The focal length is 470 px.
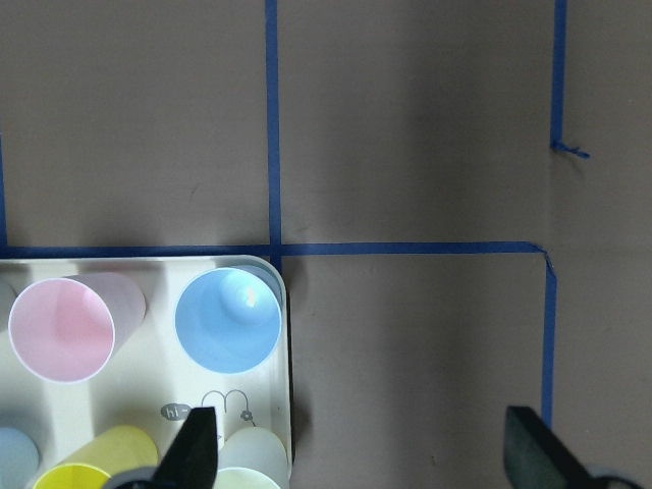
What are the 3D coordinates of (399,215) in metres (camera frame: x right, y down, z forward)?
(0.061, -0.027, 0.406)

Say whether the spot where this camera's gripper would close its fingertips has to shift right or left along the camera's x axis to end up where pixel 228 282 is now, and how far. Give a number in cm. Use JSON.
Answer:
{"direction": "left", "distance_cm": 9.9}

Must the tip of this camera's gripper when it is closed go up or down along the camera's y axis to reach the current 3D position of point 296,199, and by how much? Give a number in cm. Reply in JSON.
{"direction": "up", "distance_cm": 9.8}

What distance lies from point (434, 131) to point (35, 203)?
347mm

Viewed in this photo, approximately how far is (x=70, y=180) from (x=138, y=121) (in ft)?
0.254

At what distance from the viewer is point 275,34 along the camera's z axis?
39.1 cm

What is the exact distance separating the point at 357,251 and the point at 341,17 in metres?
0.194

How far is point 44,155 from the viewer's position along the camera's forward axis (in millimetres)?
401

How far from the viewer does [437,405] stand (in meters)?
0.424

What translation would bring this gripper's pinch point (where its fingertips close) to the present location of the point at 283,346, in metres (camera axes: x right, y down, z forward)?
(-0.052, 0.031, 0.256)

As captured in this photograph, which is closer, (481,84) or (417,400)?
(481,84)

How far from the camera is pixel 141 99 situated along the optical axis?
39.6 cm

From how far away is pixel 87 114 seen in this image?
39.8 centimetres

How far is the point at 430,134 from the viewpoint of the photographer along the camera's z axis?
15.70 inches

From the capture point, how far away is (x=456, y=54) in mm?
392

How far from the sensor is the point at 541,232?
407 mm

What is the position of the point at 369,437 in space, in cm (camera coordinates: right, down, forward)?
(3.7, 17.3, 42.7)

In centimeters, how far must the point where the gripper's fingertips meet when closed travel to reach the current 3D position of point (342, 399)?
27.6

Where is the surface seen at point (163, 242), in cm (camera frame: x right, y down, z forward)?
(-14.3, -0.3, 40.9)

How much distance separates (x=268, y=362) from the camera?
419mm

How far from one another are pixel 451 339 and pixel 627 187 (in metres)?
0.198

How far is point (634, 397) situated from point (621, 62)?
0.292m

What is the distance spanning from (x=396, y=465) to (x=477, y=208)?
24.2cm
